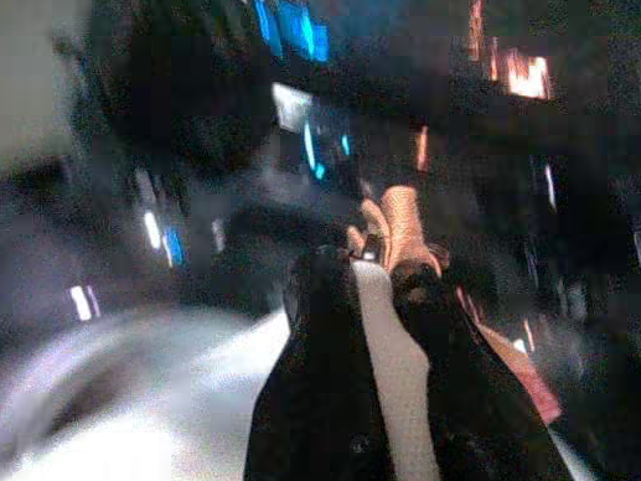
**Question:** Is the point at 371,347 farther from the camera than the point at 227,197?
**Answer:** No.

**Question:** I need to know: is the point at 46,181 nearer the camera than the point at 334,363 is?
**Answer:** No.

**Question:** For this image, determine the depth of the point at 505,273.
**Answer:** Approximately 36.4 cm.

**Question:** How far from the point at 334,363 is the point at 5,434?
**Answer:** Approximately 38.4 cm.

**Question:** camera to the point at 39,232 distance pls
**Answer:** Approximately 37.9 cm.

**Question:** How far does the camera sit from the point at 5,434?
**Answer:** Approximately 35.3 cm.

